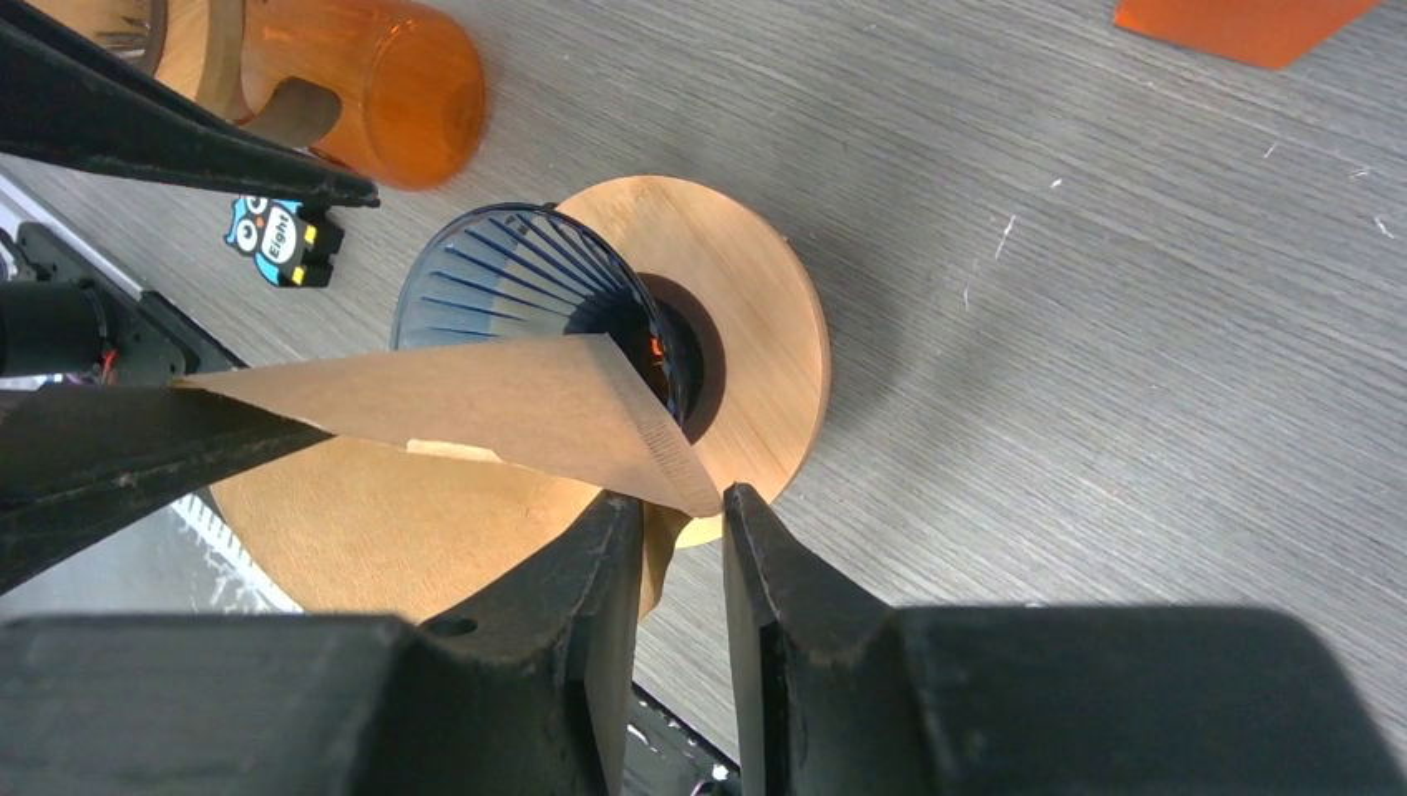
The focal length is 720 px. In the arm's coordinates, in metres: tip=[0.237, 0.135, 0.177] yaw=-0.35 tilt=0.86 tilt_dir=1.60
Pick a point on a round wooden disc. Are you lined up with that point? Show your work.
Round wooden disc: at (691, 239)
Where the gripper would land, going straight down: (680, 493)
Offset right in the image ≈ -0.027 m
Offset up in the image ≈ 0.063 m
Image right, in the arm's axes = (cos(yaw), sin(yaw)) = (cos(-0.35), sin(-0.35)) = (0.939, -0.343)
Image up, in the arm's axes = (-sin(yaw), cos(yaw)) = (0.343, 0.939)
Move = offset right × image right + offset up × image up = -0.027 × (0.939, -0.343) + 0.063 × (0.343, 0.939) = (-0.004, 0.068) m
Goal = tip + move = (0.237, 0.135) + (-0.004, 0.068) = (0.233, 0.203) m
Distance to move = √((-0.004)² + 0.068²) = 0.068 m
Lined up (within 0.02 m)? 0.068 ≥ 0.02, so no
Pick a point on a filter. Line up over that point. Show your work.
Filter: at (520, 274)
Where the gripper would land, going straight down: (680, 493)
Offset right in the image ≈ -0.066 m
Offset up in the image ≈ 0.050 m
Image right, in the arm's axes = (cos(yaw), sin(yaw)) = (cos(-0.35), sin(-0.35)) = (0.939, -0.343)
Image up, in the arm's axes = (-sin(yaw), cos(yaw)) = (0.343, 0.939)
Move = offset right × image right + offset up × image up = -0.066 × (0.939, -0.343) + 0.050 × (0.343, 0.939) = (-0.045, 0.070) m
Goal = tip + move = (0.237, 0.135) + (-0.045, 0.070) = (0.192, 0.205) m
Distance to move = √((-0.045)² + 0.070²) = 0.083 m
Lined up to begin with (within 0.02 m)? 0.083 ≥ 0.02, so no
